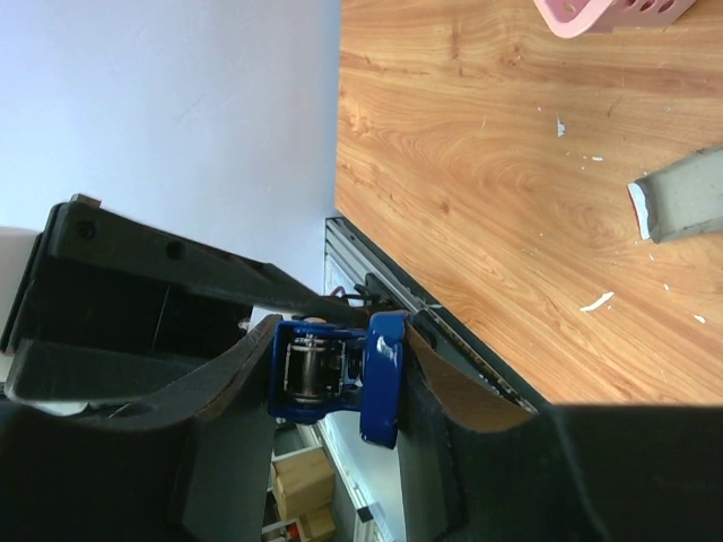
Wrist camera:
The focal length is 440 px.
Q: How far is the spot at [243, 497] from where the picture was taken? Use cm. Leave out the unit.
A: 8.6
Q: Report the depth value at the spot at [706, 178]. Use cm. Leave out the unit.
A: 25.2
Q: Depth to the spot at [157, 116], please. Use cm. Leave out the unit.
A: 67.9
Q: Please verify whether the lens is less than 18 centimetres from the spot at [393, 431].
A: Yep.
